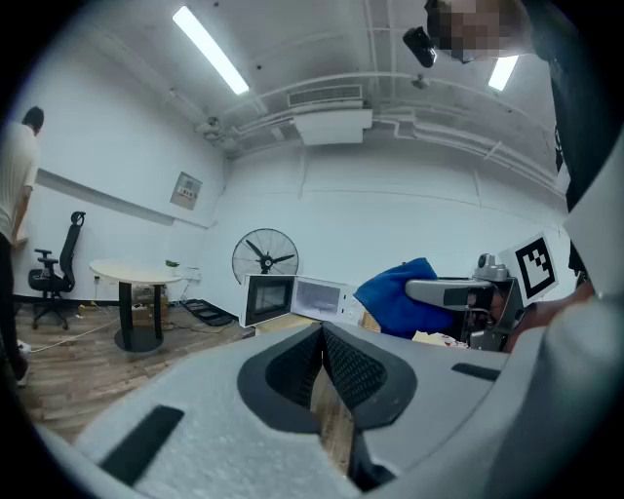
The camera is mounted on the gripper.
Seen from the camera, the surface at (408, 186) lies at a depth of 1.6 m.
From the lens, the surface at (315, 190) is about 2.0 m away.
The distance from the camera to the surface at (264, 207) is 2.2 m.
From the viewpoint of this photo, the surface at (273, 211) is 2.2 m away.
The surface at (370, 194) is at a depth of 1.8 m.
Straight-line distance, the surface at (315, 190) to the cloth at (399, 297): 2.1 m.
